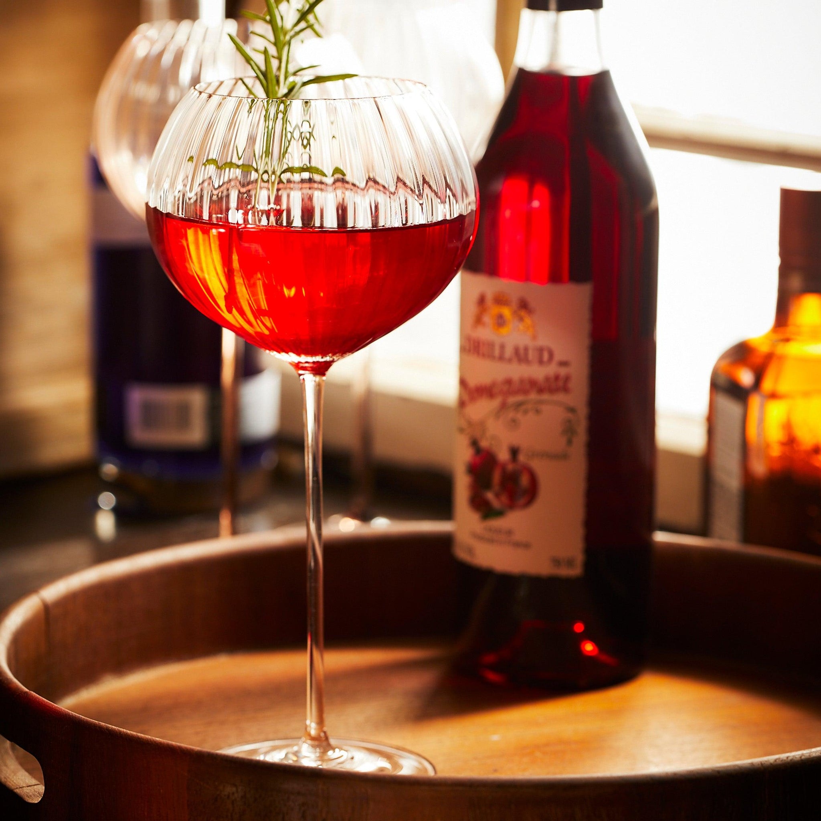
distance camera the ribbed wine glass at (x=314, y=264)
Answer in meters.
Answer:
0.664
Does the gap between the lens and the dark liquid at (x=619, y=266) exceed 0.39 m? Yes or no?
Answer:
yes
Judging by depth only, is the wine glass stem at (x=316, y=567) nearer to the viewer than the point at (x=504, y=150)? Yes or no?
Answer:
yes
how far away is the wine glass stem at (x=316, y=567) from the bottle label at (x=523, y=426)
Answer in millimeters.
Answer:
124
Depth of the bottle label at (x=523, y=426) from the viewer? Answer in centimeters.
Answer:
80.2
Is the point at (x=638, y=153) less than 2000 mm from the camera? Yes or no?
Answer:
yes
